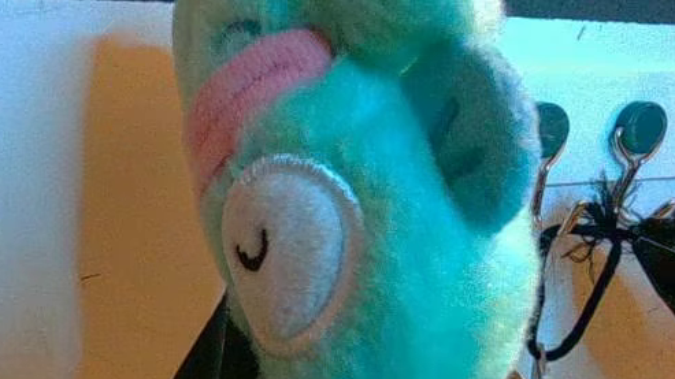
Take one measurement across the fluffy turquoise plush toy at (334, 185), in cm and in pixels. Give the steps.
Real span ≈ 3.8 cm
Opposite edges: (201, 215), (538, 141)
Span in pixels = √((538 - 201)² + (215 - 141)²) = 345 px
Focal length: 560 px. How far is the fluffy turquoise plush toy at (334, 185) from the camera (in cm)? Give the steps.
Depth = focal length · real span / span in pixels = 560 · 3.8 / 345 = 6.2 cm
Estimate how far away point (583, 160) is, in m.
0.181
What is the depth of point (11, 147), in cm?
12.5
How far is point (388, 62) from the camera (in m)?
0.062
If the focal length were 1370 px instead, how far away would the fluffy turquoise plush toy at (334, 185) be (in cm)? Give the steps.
Depth = focal length · real span / span in pixels = 1370 · 3.8 / 345 = 15.1 cm
